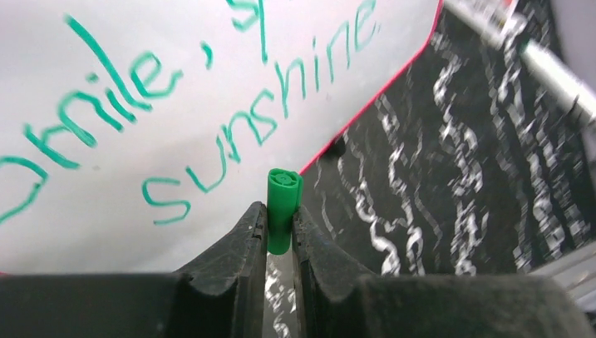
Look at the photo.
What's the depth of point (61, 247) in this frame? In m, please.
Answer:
Around 0.176 meters
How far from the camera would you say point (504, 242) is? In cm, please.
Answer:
Around 47.7 centimeters
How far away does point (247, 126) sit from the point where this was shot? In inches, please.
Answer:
Around 9.5 inches
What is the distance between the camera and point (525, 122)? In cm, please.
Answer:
Around 50.3 centimeters
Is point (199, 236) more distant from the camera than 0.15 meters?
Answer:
Yes
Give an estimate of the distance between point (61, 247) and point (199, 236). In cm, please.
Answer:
Around 10.3 centimeters
